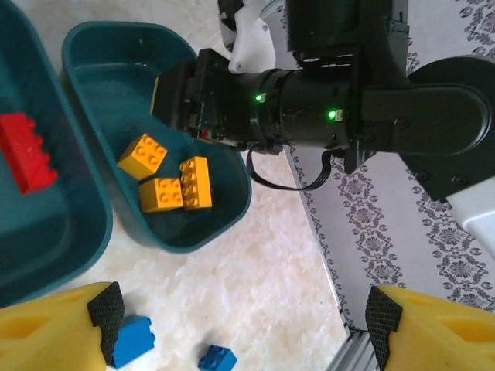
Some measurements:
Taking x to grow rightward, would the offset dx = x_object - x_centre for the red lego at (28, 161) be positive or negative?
negative
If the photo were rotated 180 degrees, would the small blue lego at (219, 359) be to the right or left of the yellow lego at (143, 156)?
left
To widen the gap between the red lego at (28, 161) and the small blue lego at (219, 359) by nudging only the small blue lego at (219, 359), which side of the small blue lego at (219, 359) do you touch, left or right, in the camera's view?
left
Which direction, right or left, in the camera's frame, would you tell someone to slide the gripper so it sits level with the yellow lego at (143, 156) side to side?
left
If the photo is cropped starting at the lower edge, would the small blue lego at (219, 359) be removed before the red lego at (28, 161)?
yes
